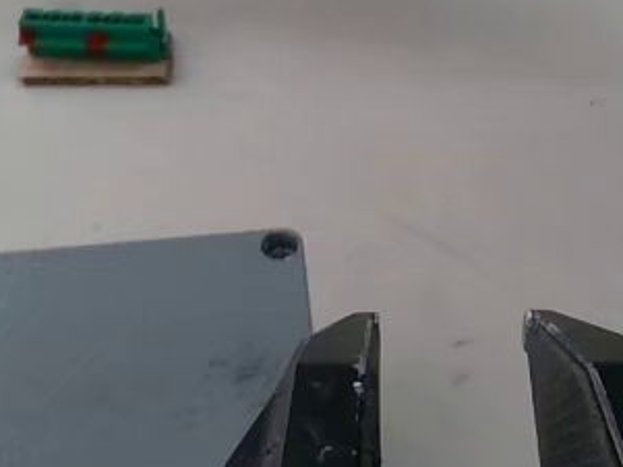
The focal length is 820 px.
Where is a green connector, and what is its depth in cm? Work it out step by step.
Pixel: (50, 32)
Edges: (19, 35), (168, 35)
Apparent size = 168 - 19 = 149 px
True size: about 4.8 cm
Depth = focal length * true size / apparent size = 820 * 4.8 / 149 = 26.4 cm
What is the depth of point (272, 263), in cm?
16.5
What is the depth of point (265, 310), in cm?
15.8
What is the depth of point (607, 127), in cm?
27.5
